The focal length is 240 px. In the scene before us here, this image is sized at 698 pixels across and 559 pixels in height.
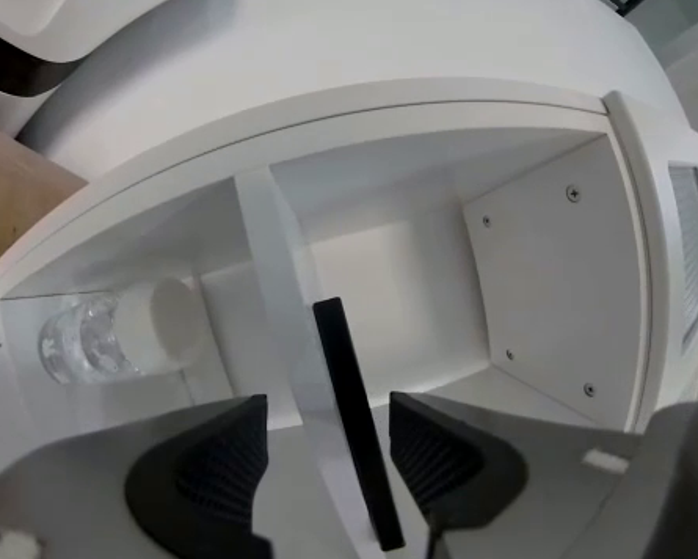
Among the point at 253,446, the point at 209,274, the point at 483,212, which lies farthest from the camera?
the point at 209,274

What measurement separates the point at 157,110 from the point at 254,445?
529 mm

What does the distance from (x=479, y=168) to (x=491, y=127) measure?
70 millimetres

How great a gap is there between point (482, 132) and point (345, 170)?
0.07 m

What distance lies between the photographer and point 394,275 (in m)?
0.34

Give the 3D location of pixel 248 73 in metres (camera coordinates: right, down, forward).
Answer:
(-0.170, -0.361, 0.314)

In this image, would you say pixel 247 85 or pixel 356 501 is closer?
pixel 356 501

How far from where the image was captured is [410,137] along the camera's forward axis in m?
0.09

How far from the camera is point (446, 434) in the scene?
54 millimetres

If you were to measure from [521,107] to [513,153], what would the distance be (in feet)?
0.14

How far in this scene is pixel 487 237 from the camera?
0.941 ft

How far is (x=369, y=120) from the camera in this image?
9.0 cm

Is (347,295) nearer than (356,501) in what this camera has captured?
No

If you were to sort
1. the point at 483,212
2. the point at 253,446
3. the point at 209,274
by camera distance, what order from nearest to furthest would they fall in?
the point at 253,446
the point at 483,212
the point at 209,274

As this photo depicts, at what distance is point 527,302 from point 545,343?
5.0 centimetres

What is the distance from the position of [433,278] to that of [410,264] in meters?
0.04

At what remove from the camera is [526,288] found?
0.24 meters

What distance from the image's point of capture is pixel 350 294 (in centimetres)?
33.6

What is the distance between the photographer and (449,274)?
0.34 m

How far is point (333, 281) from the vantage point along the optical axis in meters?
0.34

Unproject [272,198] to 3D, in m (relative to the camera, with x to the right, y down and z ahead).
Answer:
(-0.030, -0.032, 0.087)

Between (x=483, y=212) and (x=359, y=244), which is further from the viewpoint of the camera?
(x=359, y=244)

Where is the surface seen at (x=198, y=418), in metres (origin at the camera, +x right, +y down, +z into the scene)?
(-0.049, 0.046, 0.063)
